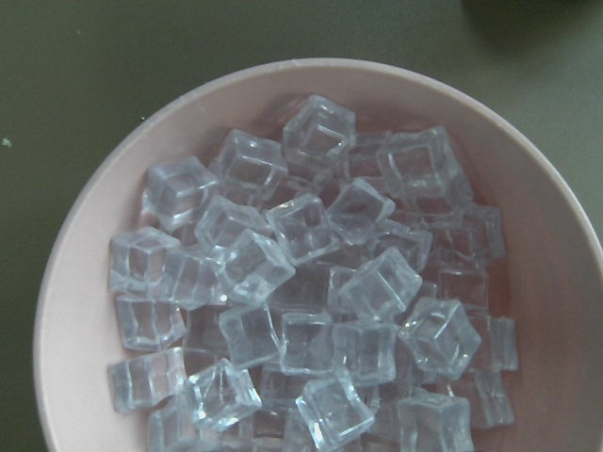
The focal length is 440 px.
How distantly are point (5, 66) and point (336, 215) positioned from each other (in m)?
0.230

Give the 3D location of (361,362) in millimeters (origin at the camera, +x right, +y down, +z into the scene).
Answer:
(25, 58, 185)

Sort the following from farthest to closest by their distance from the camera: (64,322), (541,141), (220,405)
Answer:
(541,141)
(220,405)
(64,322)

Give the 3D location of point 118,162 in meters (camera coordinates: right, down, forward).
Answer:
(-0.065, -0.022, 0.154)

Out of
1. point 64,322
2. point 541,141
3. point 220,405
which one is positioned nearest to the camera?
point 64,322

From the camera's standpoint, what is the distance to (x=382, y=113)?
0.173 m

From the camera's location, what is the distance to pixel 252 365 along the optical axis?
0.187 meters

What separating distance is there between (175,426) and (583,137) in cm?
26.0

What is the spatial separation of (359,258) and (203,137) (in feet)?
0.272

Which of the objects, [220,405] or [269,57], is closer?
[220,405]

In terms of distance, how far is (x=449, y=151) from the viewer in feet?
0.564

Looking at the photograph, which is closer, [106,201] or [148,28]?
[106,201]

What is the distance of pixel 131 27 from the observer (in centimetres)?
26.3

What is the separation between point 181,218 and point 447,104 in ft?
0.368

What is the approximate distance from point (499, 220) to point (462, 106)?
5.3cm

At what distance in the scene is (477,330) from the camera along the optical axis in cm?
18.2

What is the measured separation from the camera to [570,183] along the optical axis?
246 mm

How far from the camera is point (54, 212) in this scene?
0.843 feet

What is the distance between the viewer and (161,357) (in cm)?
18.4

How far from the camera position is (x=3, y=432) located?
249mm

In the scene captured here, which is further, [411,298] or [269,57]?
[269,57]

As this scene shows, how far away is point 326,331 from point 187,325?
0.061 meters

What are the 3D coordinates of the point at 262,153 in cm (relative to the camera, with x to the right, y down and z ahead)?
(-1.7, -2.9, 18.0)
